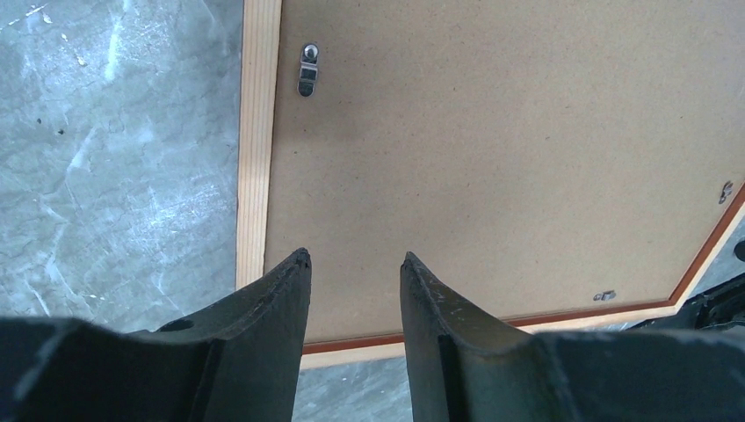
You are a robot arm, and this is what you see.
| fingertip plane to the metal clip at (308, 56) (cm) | 8.4 |
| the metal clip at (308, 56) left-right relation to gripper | left |
